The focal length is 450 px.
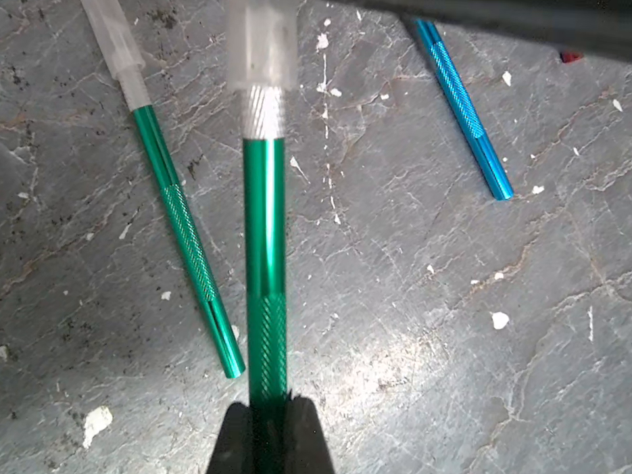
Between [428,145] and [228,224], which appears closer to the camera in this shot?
[228,224]

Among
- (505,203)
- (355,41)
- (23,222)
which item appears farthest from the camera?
(505,203)

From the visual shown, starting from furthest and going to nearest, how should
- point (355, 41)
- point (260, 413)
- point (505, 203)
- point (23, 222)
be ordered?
1. point (505, 203)
2. point (355, 41)
3. point (23, 222)
4. point (260, 413)

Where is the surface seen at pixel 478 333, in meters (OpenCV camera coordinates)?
(0.066, 0.036, 0.201)

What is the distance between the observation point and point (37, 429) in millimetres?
150

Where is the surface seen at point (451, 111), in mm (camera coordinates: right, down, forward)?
(57, -51, 196)

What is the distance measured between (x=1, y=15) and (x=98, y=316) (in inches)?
4.10

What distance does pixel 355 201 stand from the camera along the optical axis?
0.18 meters

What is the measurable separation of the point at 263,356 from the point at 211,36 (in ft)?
0.41

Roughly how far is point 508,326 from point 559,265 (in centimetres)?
3.5

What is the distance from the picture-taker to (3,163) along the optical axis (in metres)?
0.14

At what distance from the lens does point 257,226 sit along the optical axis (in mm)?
80

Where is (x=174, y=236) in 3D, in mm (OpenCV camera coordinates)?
(-52, -1, 162)

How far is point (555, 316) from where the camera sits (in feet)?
0.70

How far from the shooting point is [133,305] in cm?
15.9

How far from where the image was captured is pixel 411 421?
0.630 feet

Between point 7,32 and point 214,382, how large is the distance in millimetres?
137

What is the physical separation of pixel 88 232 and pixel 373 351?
115 mm

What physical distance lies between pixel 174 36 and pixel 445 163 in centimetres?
12.0

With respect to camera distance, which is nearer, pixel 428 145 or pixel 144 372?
pixel 144 372

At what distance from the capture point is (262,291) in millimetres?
84

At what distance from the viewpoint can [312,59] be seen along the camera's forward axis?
0.580 feet

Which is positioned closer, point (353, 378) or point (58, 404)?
point (58, 404)
